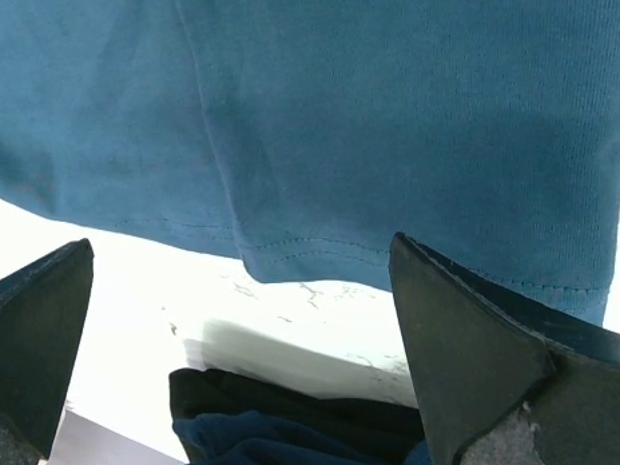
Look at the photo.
Horizontal side of the fingertips where the blue fabric at column 278, row 67 appears: right
the on-screen vertical direction for getting the blue cloth at column 259, row 456 to the blue fabric at column 278, row 67 is up
